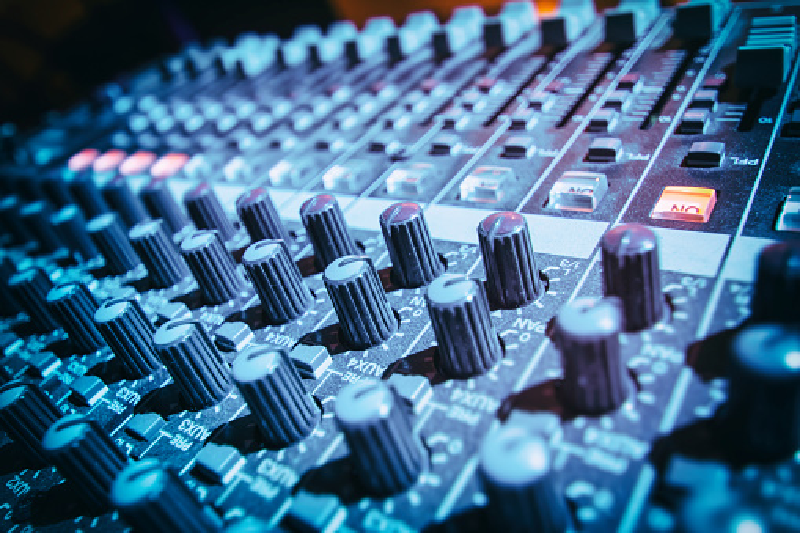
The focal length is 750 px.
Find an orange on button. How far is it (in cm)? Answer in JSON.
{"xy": [686, 205], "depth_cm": 13.2}
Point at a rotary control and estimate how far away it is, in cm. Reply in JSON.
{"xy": [379, 437], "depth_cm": 10.1}
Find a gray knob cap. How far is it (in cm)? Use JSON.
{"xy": [591, 354], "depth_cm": 10.0}
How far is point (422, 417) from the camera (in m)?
0.114
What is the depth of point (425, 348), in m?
0.127
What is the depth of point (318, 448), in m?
0.117
